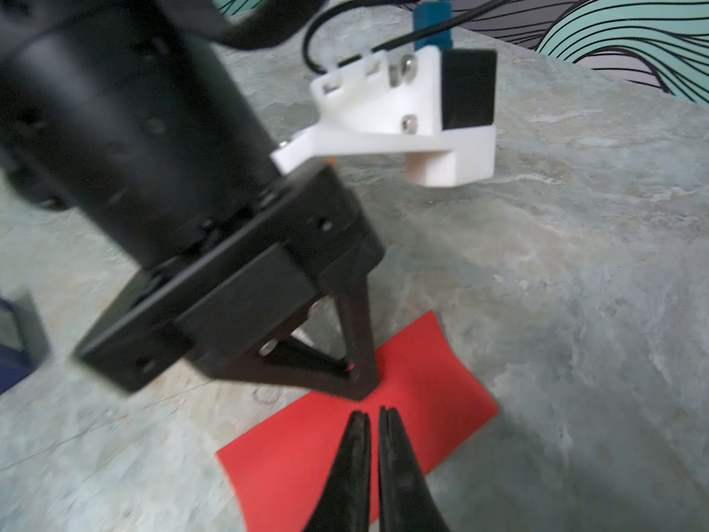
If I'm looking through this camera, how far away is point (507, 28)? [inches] It's 14.6 inches away.
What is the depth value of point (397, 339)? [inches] It's about 6.6 inches away.
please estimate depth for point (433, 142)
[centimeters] Looks like 11.3 centimeters.
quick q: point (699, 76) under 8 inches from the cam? No
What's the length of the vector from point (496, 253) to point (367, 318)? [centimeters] Around 11.6 centimeters.
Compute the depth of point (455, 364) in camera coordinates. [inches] Around 6.2 inches.
